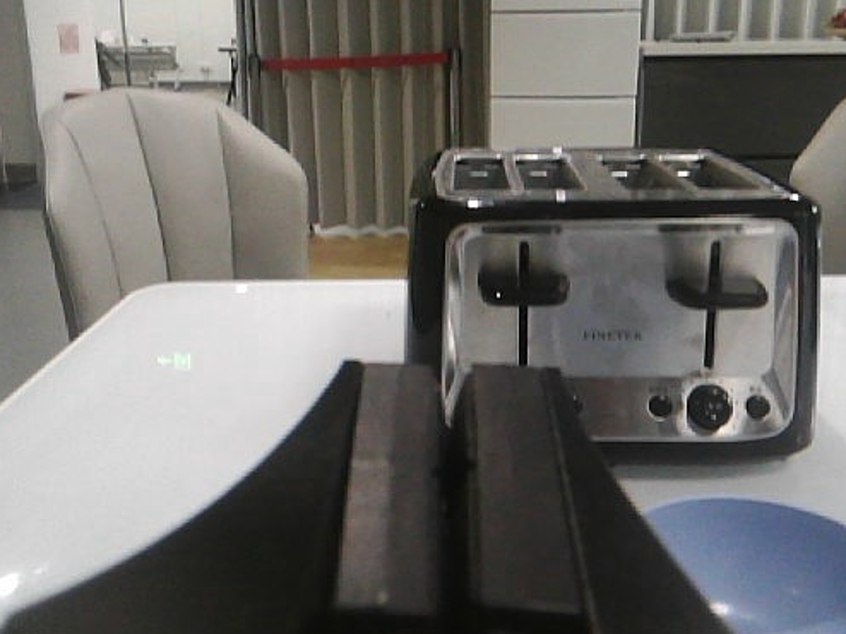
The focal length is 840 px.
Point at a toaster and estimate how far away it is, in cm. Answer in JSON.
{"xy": [622, 299], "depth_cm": 51.2}
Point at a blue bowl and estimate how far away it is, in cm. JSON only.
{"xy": [802, 590], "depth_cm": 38.9}
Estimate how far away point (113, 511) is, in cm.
49.9
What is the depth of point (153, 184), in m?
1.531
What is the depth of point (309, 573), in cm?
7.1
